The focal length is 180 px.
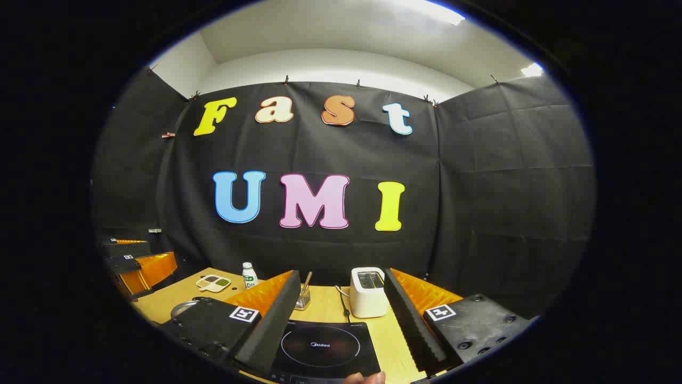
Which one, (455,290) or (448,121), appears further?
(448,121)

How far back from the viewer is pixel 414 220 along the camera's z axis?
1.008m

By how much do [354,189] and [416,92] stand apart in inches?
51.78

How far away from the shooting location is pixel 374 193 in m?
0.980

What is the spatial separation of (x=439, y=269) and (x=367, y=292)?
768 millimetres

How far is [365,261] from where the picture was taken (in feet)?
3.083

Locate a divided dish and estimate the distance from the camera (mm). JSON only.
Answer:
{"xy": [213, 282], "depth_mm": 563}

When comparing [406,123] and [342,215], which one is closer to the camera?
[342,215]

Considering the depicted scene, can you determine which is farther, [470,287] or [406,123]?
[406,123]

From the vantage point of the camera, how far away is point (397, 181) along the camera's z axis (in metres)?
1.008

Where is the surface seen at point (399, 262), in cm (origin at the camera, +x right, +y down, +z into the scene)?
(36.0, 46.9, 97.3)

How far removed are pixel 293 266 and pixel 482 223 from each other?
1129 millimetres

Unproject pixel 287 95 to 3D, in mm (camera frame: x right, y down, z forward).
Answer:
(-375, -793, 956)

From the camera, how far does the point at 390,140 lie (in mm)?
1033

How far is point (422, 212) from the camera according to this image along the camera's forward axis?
1.023 metres

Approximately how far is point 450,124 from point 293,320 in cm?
161.5

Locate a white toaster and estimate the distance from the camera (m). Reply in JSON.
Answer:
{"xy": [367, 292], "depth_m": 0.467}

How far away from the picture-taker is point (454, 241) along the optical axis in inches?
35.25

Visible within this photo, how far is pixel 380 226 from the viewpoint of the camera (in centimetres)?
97.0

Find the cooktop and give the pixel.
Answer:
(325,346)
